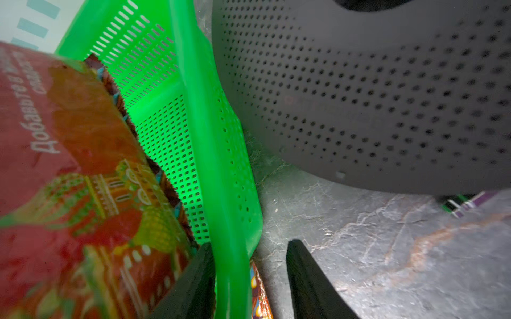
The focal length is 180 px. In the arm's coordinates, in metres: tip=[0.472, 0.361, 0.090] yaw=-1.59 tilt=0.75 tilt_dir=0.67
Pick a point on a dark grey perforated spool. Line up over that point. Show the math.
Dark grey perforated spool: at (359, 97)
Spot straight below the gripper: (252, 257)
Gap right in the image ≈ 0.052 m
Gap up in the image ≈ 0.074 m
Image right, in the arm's axes = (cos(yaw), sin(yaw)) = (cos(-1.59), sin(-1.59)) = (-0.019, -1.000)
Image up, in the arm's axes = (-sin(yaw), cos(yaw)) = (1.000, -0.019)
Move = gap right × image right + gap up × image up = 0.052 × (-0.019, -1.000) + 0.074 × (1.000, -0.019) = (0.073, -0.053) m
New position = tip + move = (0.472, 0.361) + (0.073, -0.053) = (0.545, 0.308) m
Distance to move = √(0.073² + (-0.053)²) = 0.090 m
Already lined up (within 0.02 m)? 0.090 ≥ 0.02, so no
